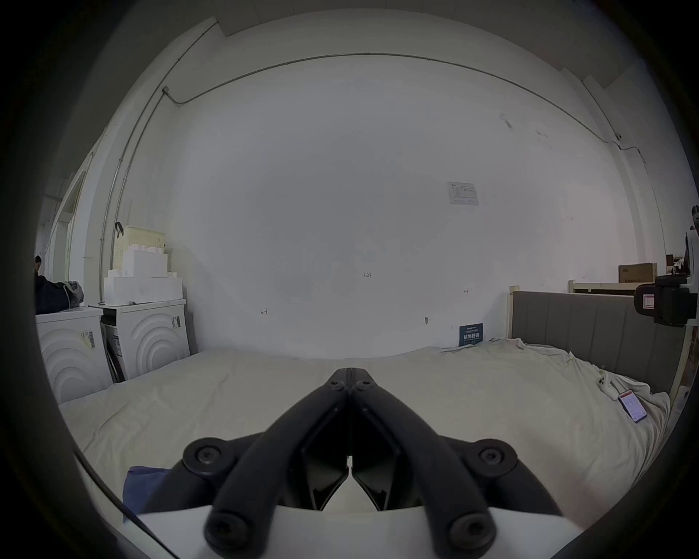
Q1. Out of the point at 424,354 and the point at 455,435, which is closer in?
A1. the point at 455,435

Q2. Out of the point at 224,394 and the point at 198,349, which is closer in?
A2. the point at 224,394

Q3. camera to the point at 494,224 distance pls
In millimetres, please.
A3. 1134 millimetres

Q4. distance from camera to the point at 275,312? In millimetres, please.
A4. 1184 millimetres

